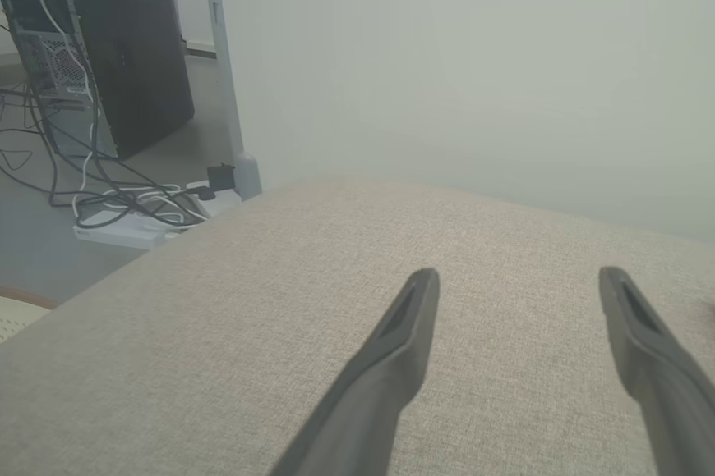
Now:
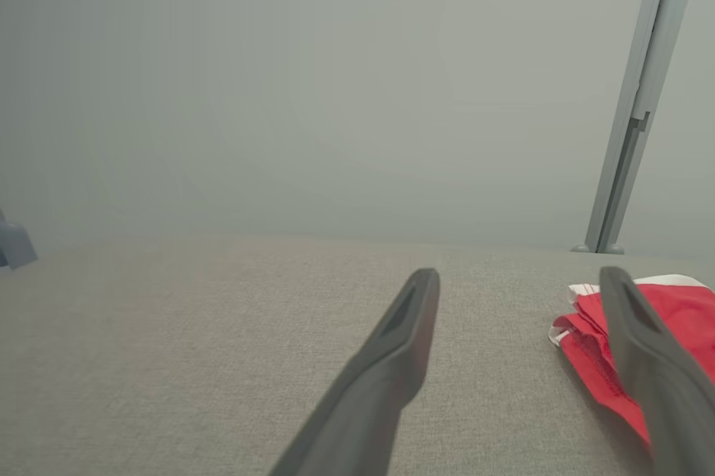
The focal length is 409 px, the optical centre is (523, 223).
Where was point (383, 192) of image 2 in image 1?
[541, 166]
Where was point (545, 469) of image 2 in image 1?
out of view
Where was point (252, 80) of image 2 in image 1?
[452, 56]
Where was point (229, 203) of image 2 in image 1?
[415, 160]
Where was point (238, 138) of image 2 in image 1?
[432, 105]
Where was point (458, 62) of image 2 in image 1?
[633, 51]
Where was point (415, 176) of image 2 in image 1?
[572, 155]
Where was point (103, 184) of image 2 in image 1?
[326, 131]
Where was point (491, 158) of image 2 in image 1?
[646, 147]
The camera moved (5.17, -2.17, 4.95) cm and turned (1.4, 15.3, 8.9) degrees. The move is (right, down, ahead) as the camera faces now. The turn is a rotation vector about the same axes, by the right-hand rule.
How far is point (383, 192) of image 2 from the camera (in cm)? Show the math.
In image 1: (541, 166)
Lens distortion: small
With the camera's turn undone = (541, 166) rotated by (-1.4, -15.3, -8.9) degrees = (422, 181)
Parallax in x = 422 − 383 = 39 px
Pixels from centre = 422 − 523 = -101 px
Depth = (focal length × move right − pixels from centre × move ahead) ÷ parallax = (409 × 5.17 − (-101) × 4.95) ÷ 39 = (2114.53 − (-499.95)) ÷ 39 = 2614.48 ÷ 39 = 67.0 cm
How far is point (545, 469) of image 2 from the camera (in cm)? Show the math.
In image 1: out of view, so can't triangulate
Estimated depth ≈ 21.0 cm
